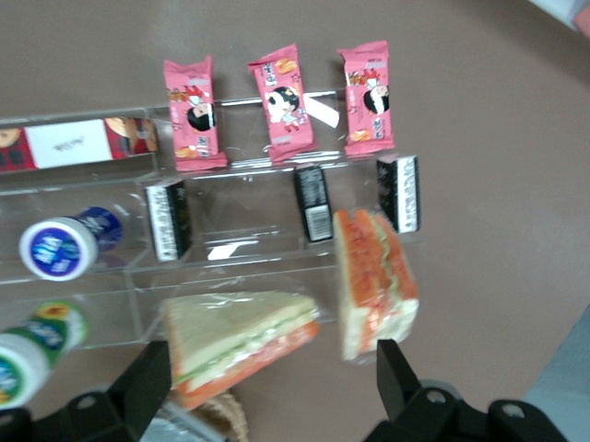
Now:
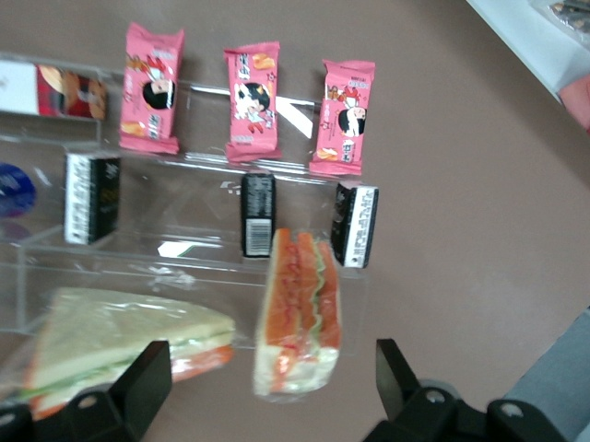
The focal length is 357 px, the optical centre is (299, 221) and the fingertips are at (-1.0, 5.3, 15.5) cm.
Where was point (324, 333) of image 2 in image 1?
[401, 289]
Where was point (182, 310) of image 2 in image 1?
[269, 298]
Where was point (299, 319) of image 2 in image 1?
[377, 283]
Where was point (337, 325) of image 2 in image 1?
[410, 281]
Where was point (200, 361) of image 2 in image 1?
[294, 338]
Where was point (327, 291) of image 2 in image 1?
[394, 255]
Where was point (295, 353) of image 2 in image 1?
[381, 310]
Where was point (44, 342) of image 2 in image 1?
[177, 339]
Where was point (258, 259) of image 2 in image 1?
[322, 242]
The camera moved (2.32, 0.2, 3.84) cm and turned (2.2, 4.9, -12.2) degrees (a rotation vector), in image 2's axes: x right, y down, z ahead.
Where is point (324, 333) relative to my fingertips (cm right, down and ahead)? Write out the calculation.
In image 1: (401, 289)
Lens distortion: small
With the camera's turn undone = (401, 289) rotated by (-2.2, -4.9, 12.2) degrees = (352, 319)
Shift in x = 352 - 324 = 28 px
Pixels from centre = 352 - 299 = 53 px
Depth = (focal length * move right - pixels from centre * move ahead) / shift = (357 * 2.32 - 53 * 3.84) / 28 = (828.24 - 203.52) / 28 = 624.72 / 28 = 22.3 cm
Right of the camera = (x - centre x) * depth / focal length = (324 - 299) * 22.3 / 357 = 1.6 cm
Down from the camera = (y - centre y) * depth / focal length = (333 - 221) * 22.3 / 357 = 7.0 cm
Offset = (right, down, depth) - fingertips = (1.6, 7.0, 22.3) - (-1.0, 5.3, 15.5) = (2.6, 1.7, 6.8) cm
Would the fingertips close on that exact spot? no
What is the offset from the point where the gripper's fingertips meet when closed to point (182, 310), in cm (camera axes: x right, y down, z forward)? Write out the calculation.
In image 1: (269, 298)
Lens distortion: small
With the camera's turn undone = (269, 298) rotated by (-2.2, -4.9, 12.2) degrees = (220, 302)
Shift in x = 220 - 182 = 38 px
Pixels from centre = 220 - 299 = -79 px
Depth = (focal length * move right - pixels from centre * move ahead) / shift = (357 * 2.32 - (-79) * 3.84) / 38 = (828.24 - (-303.36)) / 38 = 1131.6 / 38 = 29.8 cm
Right of the camera = (x - centre x) * depth / focal length = (182 - 299) * 29.8 / 357 = -9.8 cm
Down from the camera = (y - centre y) * depth / focal length = (310 - 221) * 29.8 / 357 = 7.4 cm
Offset = (right, down, depth) - fingertips = (-9.8, 7.4, 29.8) - (-1.0, 5.3, 15.5) = (-8.8, 2.1, 14.3) cm
Would the fingertips close on that exact spot? no
